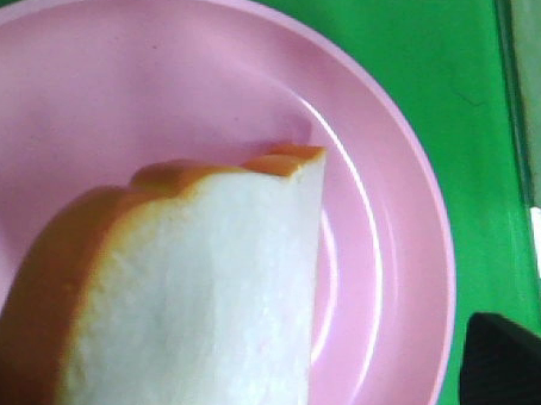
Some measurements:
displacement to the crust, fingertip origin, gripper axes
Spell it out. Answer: Left: three centimetres, up: two centimetres, back: two centimetres.
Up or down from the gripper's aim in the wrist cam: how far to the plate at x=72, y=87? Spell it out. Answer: Up: four centimetres.
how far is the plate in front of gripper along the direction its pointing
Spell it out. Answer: Seven centimetres.
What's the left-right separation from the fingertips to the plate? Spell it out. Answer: Left: five centimetres.
